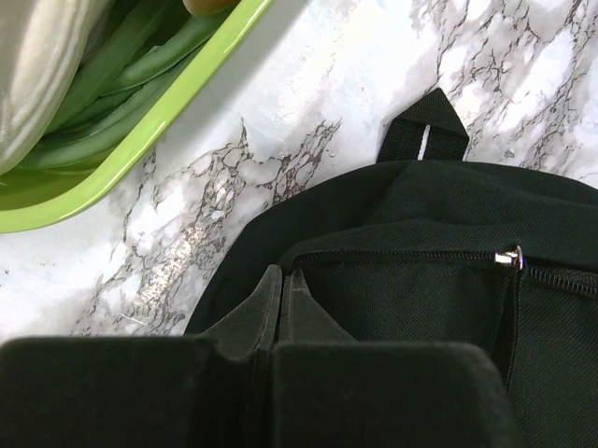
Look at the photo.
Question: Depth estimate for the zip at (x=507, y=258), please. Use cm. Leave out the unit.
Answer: 14.3

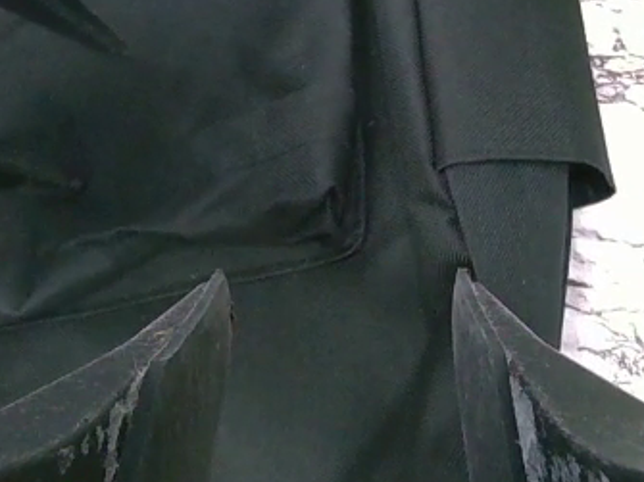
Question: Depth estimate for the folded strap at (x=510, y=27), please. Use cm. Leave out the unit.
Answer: 25.3

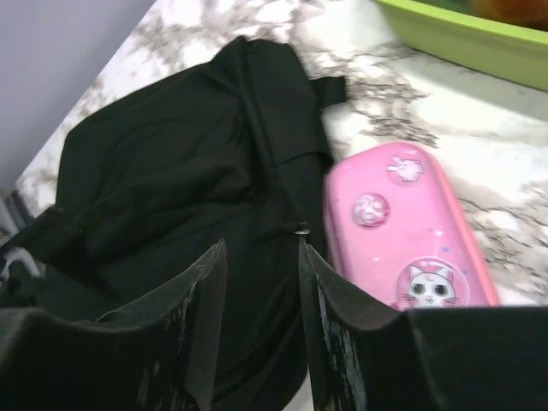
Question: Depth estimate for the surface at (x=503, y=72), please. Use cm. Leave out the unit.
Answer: 28.1

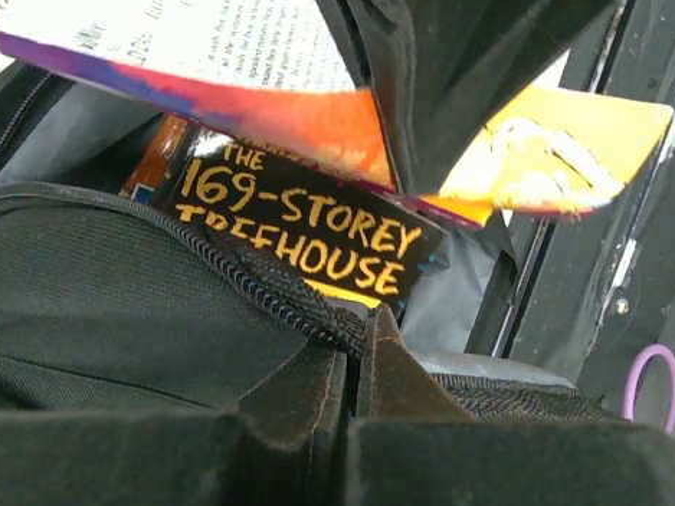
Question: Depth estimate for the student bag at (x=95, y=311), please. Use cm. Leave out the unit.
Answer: 18.4

